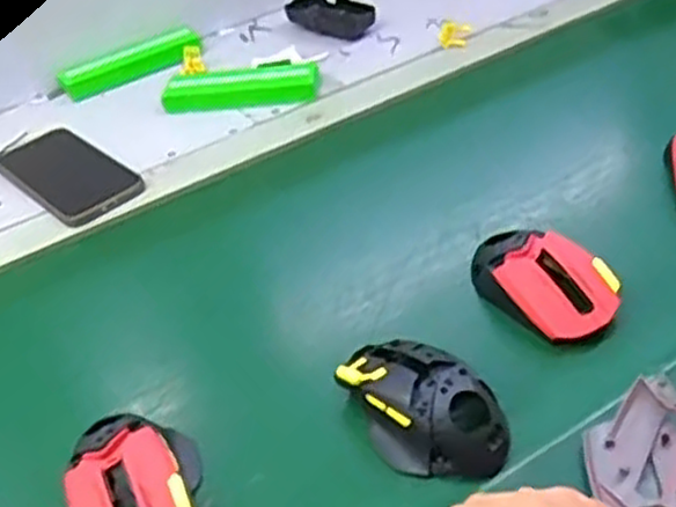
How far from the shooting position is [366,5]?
3.019ft

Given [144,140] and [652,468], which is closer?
[652,468]

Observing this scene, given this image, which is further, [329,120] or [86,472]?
[329,120]

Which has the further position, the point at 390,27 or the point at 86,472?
the point at 390,27

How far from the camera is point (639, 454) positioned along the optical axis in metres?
0.461

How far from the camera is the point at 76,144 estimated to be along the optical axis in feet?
2.662

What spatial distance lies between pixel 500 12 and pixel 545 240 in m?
0.428

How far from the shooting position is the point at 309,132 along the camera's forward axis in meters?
0.763

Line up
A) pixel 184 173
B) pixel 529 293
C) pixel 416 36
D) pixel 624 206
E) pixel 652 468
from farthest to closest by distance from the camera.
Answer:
pixel 416 36
pixel 184 173
pixel 624 206
pixel 529 293
pixel 652 468

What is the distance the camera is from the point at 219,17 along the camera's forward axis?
1.110 meters

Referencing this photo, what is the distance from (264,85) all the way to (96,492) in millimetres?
459

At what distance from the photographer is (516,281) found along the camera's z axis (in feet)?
1.842

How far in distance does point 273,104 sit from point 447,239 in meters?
0.256

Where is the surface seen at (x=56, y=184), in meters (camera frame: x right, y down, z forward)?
(-0.245, -0.060, 0.757)

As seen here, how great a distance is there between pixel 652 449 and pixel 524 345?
122 mm

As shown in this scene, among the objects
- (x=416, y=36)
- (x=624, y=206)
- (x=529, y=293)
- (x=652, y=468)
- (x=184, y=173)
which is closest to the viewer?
(x=652, y=468)

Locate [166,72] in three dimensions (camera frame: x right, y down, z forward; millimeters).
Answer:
(-176, -185, 883)

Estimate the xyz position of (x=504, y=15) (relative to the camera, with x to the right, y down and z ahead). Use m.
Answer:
(0.179, -0.256, 0.912)

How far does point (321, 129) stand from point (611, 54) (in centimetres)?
41.0

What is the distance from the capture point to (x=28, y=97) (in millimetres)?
920

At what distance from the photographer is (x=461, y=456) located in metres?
0.481

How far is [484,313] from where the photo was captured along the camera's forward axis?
594mm

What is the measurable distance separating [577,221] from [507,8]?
0.376 metres
